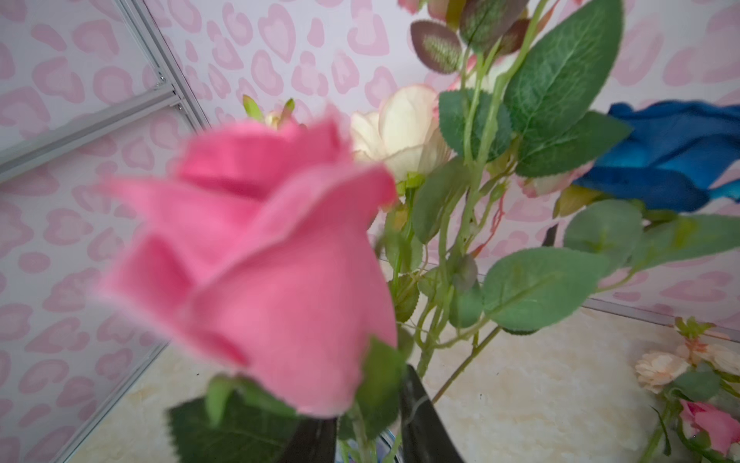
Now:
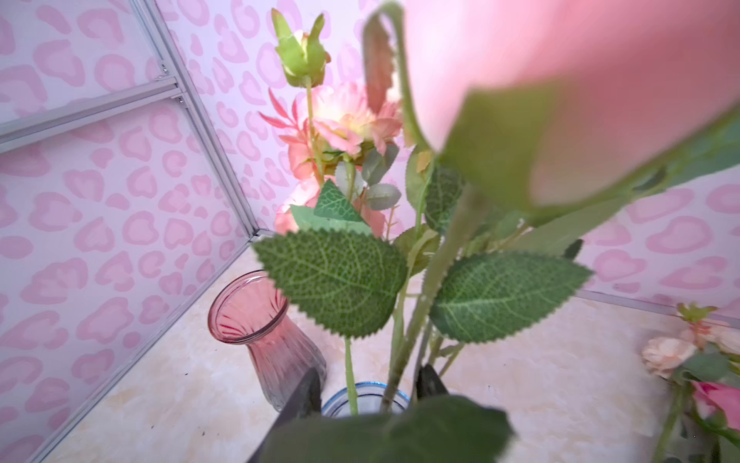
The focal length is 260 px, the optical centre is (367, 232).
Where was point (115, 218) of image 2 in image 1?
[124, 227]
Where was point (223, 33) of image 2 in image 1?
[216, 39]
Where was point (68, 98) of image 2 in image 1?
[70, 115]
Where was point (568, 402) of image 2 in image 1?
[556, 413]
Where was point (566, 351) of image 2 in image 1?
[559, 362]
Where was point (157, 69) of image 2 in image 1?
[154, 77]
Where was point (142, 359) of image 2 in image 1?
[158, 359]
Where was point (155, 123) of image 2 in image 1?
[156, 131]
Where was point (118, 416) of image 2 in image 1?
[139, 412]
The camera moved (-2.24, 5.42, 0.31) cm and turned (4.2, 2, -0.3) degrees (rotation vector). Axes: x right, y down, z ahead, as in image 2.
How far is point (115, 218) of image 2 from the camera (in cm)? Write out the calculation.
Match in image 1: (124, 227)
Lens distortion: small
Without the rotation = (124, 227) rotated by (-4.2, -2, 0.3) degrees = (106, 245)
Parallax in y = 245 - 218 = 27 px
Pixels from centre = 245 - 232 = 13 px
Depth = (focal length · move down - pixels from centre · move ahead) / parallax = (260 · 5.42 - 13 · 0.31) / 27 = (1409.2 - 4.03) / 27 = 1405.17 / 27 = 52.0 cm
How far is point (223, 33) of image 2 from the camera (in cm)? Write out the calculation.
Match in image 1: (216, 39)
Lens distortion: small, but non-square pixels can throw off triangulation
Depth ≈ 49.9 cm
